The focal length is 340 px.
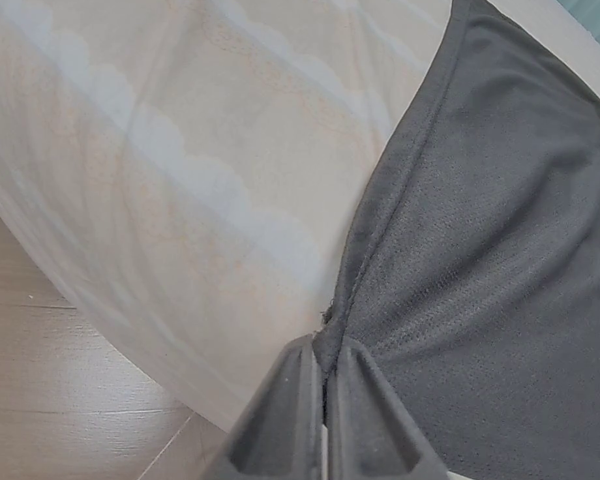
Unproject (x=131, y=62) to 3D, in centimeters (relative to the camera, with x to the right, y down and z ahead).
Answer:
(-6.6, -6.5, 11.0)

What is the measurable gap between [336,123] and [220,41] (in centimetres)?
6.3

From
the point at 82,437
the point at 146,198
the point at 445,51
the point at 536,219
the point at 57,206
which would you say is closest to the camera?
the point at 146,198

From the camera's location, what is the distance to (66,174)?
0.375ft

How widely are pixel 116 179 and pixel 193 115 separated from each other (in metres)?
0.035

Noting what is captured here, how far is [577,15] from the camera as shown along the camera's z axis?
0.999 metres

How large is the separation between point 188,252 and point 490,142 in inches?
6.48

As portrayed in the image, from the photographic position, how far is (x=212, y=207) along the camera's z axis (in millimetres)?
110

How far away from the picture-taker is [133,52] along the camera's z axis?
0.366 feet

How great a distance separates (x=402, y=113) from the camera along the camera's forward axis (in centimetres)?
15.4

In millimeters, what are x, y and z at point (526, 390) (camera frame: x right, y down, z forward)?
(93, 68, 123)

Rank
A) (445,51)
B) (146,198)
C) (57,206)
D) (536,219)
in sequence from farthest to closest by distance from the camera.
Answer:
1. (445,51)
2. (536,219)
3. (57,206)
4. (146,198)

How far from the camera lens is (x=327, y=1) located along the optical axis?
0.558ft

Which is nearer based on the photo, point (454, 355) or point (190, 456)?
point (454, 355)

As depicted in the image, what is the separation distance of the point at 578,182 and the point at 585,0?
63.20 inches

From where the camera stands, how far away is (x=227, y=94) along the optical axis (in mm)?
120

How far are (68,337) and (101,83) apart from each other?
44.2 cm

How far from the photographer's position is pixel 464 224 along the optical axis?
135mm

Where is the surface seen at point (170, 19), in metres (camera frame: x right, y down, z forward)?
(-0.058, -0.092, 0.121)

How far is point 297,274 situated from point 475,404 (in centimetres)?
8.4

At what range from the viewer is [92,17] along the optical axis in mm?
109

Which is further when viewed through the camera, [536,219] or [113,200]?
[536,219]

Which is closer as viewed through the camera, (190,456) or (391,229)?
(391,229)
